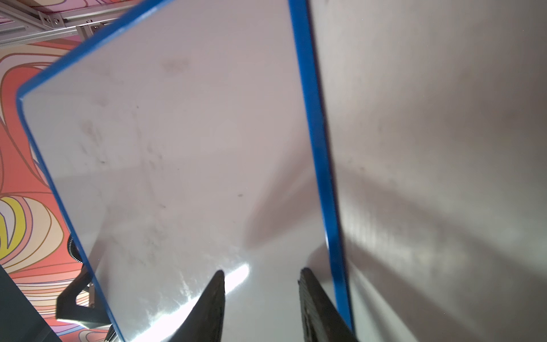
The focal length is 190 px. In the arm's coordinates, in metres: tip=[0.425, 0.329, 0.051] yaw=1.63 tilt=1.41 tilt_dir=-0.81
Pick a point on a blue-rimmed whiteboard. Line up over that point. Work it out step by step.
Blue-rimmed whiteboard: at (164, 118)
Where the gripper would land: (329, 264)
Offset right in the image ≈ -0.083 m
Offset up in the image ≈ 0.023 m
Image right, in the arm's axes = (cos(yaw), sin(yaw)) = (cos(1.63), sin(1.63)) = (-0.059, 0.998)
Image up, in the arm's axes = (-sin(yaw), cos(yaw)) = (-0.998, -0.059)
Move = offset right × image right + offset up × image up = -0.083 × (-0.059, 0.998) + 0.023 × (-0.998, -0.059) = (-0.018, -0.084) m
Goal = tip + move = (0.425, 0.329) + (-0.018, -0.084) = (0.407, 0.245) m
Length of the move = √((-0.018)² + (-0.084)²) = 0.086 m
Already lined up (within 0.02 m)? 0.086 ≥ 0.02, so no
